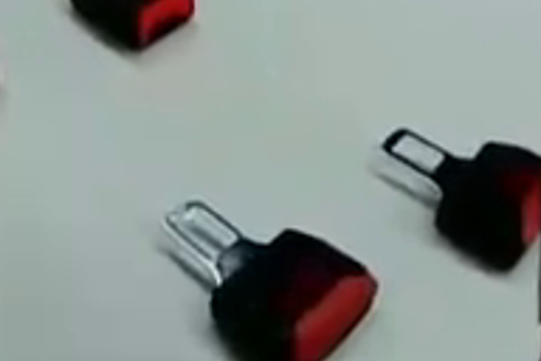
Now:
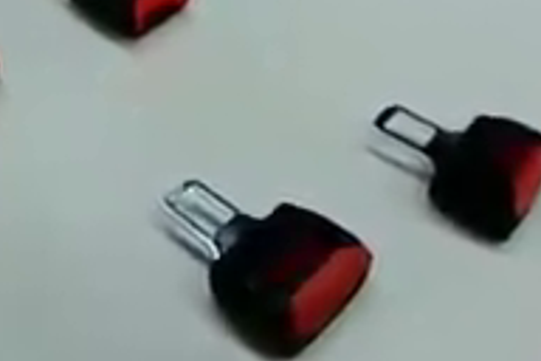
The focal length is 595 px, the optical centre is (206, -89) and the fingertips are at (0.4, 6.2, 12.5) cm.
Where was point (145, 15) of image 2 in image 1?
[149, 27]
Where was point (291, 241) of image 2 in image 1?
[296, 268]
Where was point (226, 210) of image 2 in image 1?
[229, 233]
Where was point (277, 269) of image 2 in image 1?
[281, 296]
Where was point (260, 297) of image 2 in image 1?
[262, 324]
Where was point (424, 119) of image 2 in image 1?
[432, 144]
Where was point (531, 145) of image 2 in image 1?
[539, 173]
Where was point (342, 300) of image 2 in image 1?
[346, 328]
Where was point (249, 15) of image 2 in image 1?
[254, 28]
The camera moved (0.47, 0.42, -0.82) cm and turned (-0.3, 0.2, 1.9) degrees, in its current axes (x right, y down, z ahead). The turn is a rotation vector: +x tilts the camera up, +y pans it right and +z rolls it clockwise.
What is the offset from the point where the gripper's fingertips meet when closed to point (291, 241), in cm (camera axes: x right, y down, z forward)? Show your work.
Match in image 1: (296, 268)
Lens distortion: too large to triangulate
Depth ≈ 19.2 cm
Right of the camera ≈ 3.1 cm
Down from the camera ≈ 12.0 cm
From the fingertips = (right, down, depth) − fingertips = (3.1, 12.0, 19.2) − (0.4, 6.2, 12.5) = (2.7, 5.8, 6.7) cm
Is that point where the fingertips would close? no
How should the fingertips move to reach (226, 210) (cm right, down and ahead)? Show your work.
Match in image 1: (229, 233)
Lens distortion: too large to triangulate
Depth ≈ 23.3 cm
Right of the camera ≈ 0.9 cm
Down from the camera ≈ 12.8 cm
From the fingertips = (right, down, depth) − fingertips = (0.9, 12.8, 23.3) − (0.4, 6.2, 12.5) = (0.5, 6.6, 10.8) cm
Is that point where the fingertips would close? no
